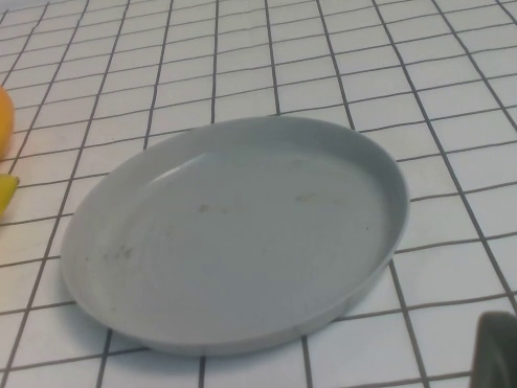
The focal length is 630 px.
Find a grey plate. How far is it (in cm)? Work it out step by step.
Location: (232, 231)
Edge pixels: (63, 275), (408, 198)
Apparent span = √((408 − 63)² + (275 − 198)²) = 353 px
Physical span ≈ 18.6 cm
Depth = focal length × physical span ÷ apparent span = 630 × 18.6 ÷ 353 = 33.2 cm
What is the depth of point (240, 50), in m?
0.55
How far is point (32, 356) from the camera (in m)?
0.32
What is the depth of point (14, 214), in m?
0.41
